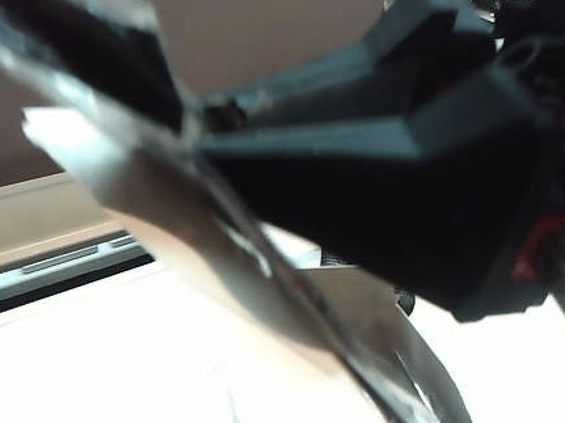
Q1. nearer the camera? point (264, 156) or point (123, 398)
Format: JSON
A1. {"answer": "point (264, 156)"}

Q2. Give me the range from the camera to point (351, 197). I need it in cm. Format: JSON
A2. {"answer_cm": 13.5}

Q3. From where this photo was taken, how far away is point (388, 206) (cm)? Format: JSON
A3. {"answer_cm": 13.5}

Q4. point (92, 206) further from lens than point (494, 345)
Format: JSON
A4. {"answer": true}

